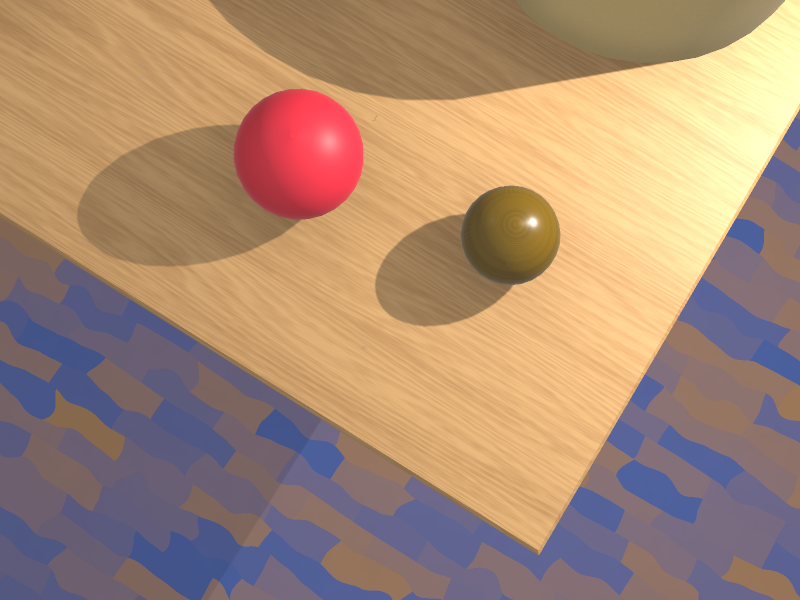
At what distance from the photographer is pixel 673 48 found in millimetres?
581

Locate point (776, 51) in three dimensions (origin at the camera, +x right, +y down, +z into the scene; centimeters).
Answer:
(21.0, -13.9, 60.5)

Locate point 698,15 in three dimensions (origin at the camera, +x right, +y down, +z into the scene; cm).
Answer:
(14.8, -14.1, 53.6)

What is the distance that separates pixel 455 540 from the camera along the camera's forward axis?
4.380ft

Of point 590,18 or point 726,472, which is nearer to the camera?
point 590,18

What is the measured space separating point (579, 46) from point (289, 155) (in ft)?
0.61

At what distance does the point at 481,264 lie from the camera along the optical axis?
0.55 metres

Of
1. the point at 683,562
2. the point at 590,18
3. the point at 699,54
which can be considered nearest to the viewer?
the point at 590,18

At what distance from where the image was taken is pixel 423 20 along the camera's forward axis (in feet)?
1.98

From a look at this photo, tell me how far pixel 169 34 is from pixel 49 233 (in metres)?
0.13

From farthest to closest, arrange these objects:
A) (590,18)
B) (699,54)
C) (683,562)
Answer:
(683,562) > (699,54) > (590,18)

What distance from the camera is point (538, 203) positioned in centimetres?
54.3

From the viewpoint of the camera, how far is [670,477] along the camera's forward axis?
1.35 metres

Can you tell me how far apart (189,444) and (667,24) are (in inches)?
37.39

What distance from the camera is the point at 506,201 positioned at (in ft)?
1.77

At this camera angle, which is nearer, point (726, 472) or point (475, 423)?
point (475, 423)

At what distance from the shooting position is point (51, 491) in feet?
4.39

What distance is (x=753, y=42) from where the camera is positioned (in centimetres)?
60.5

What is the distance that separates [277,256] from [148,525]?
84.4 cm

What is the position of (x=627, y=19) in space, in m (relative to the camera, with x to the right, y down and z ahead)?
(0.115, -0.142, 0.549)

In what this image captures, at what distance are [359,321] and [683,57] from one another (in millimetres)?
231

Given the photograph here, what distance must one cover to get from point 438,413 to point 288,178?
0.482 feet
